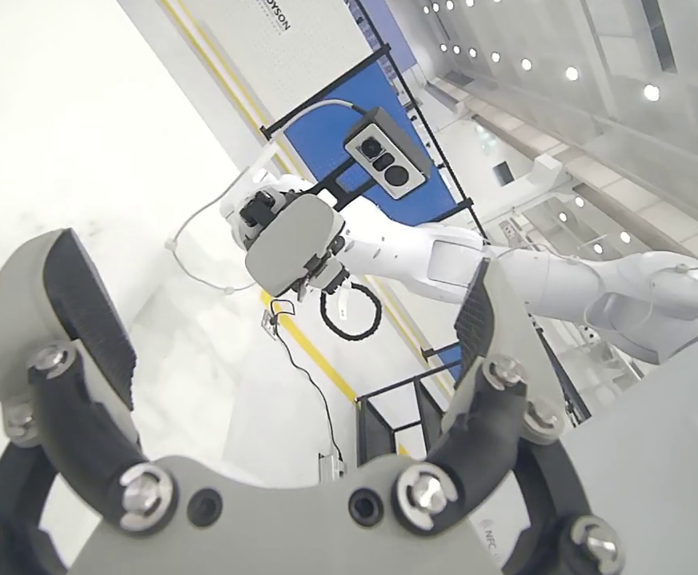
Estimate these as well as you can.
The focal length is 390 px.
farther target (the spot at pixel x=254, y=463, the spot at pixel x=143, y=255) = The spot at pixel x=254, y=463.
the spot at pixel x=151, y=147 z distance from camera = 18.9 inches.
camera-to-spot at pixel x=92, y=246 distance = 13.0 inches.
